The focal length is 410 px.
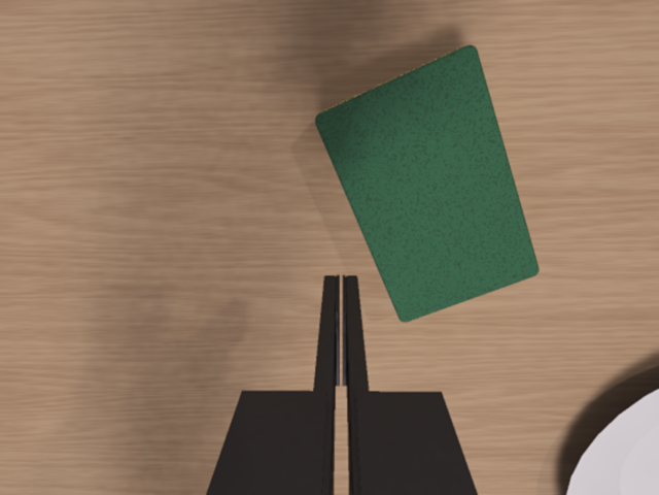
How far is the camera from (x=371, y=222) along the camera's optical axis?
0.186m

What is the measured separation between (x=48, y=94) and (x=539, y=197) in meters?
0.249

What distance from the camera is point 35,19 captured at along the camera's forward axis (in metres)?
0.186

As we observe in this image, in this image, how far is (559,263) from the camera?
0.221m

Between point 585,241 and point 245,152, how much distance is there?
0.605 feet

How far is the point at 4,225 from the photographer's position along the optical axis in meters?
0.221

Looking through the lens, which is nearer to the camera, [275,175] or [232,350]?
[275,175]

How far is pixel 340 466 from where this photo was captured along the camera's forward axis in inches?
10.86

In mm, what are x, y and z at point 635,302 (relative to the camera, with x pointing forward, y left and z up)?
(229, -172, -31)

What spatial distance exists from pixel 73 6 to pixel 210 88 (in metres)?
0.068

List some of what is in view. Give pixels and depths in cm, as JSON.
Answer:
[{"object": "sponge", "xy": [431, 185], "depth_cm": 17.9}]

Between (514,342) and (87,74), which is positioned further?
(514,342)

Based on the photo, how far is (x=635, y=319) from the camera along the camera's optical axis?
0.232m

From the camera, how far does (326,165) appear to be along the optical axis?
0.206 metres

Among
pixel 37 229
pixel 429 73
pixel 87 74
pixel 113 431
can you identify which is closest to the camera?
pixel 429 73

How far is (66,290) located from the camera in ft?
0.767

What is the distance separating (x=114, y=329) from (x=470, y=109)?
0.226 meters

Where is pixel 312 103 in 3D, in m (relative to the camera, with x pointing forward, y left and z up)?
(0.196, 0.008, 0.069)
